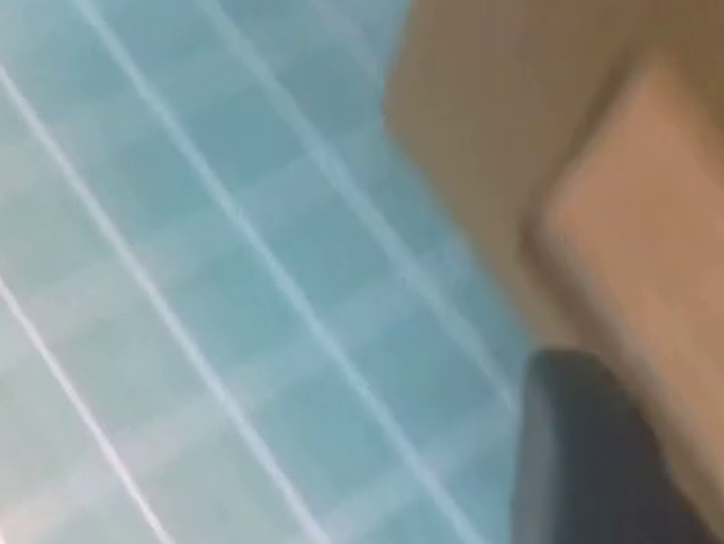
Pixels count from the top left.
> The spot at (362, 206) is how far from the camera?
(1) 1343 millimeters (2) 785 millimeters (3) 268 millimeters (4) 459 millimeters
4
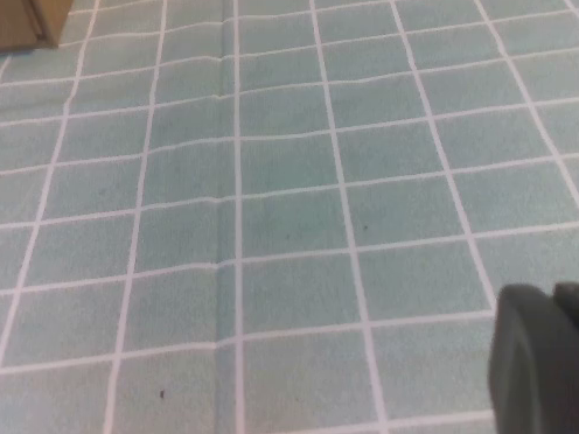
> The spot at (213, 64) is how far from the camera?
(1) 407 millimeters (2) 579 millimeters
1
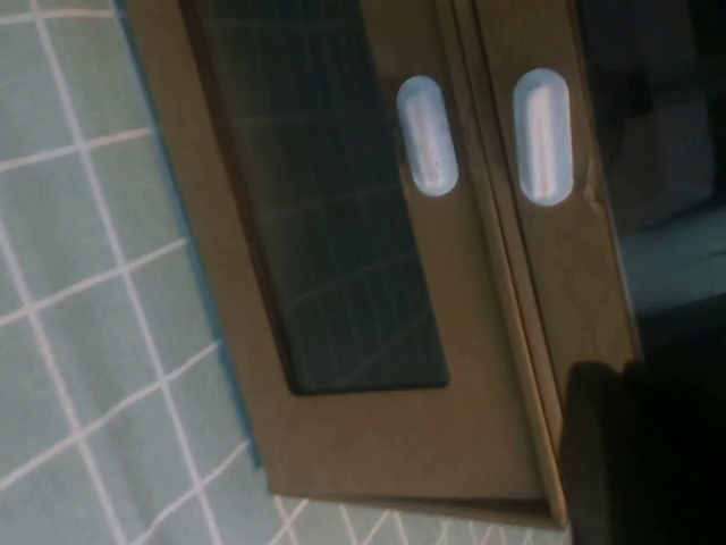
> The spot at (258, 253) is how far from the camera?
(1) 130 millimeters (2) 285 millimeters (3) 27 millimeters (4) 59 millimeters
2
